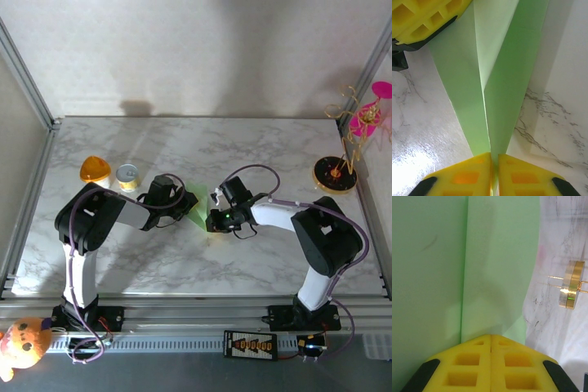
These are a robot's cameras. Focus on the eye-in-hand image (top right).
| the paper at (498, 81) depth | 3.5 inches |
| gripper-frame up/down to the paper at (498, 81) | Up by 1.7 inches |
